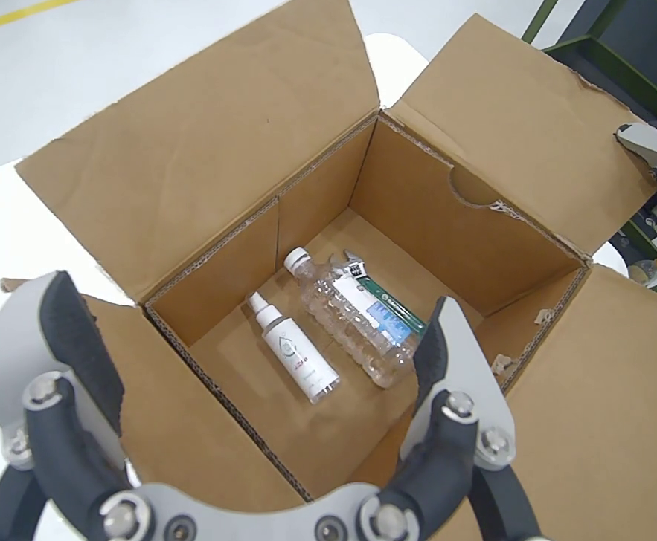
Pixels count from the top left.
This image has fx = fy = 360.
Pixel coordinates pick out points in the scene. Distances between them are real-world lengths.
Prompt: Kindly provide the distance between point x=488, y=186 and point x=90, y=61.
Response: Straight line: 72.9 in.

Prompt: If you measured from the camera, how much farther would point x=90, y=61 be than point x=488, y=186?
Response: It's 43.5 in deeper.

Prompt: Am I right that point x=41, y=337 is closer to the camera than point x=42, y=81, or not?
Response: yes

